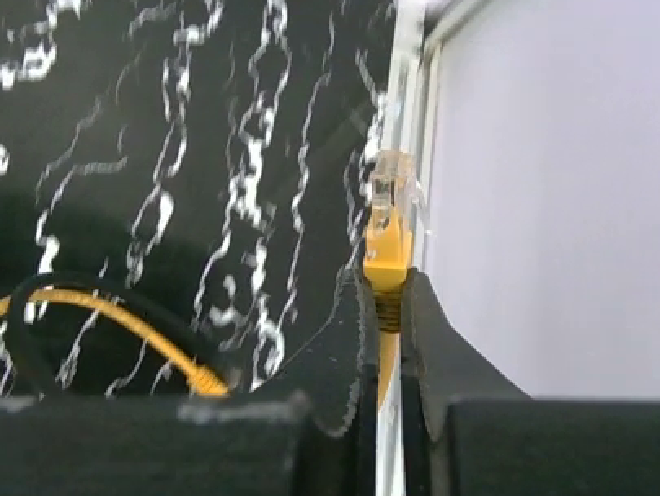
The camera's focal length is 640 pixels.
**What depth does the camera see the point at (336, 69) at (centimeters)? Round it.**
Depth: 52 centimeters.

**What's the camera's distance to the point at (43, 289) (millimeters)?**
Roughly 388 millimeters.

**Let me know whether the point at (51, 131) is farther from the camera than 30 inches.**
no

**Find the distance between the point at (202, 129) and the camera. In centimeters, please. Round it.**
That's 46 centimeters.

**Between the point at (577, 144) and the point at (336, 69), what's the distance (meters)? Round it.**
Roughly 0.22 meters.

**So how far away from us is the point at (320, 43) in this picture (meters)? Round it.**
That's 0.52 meters.

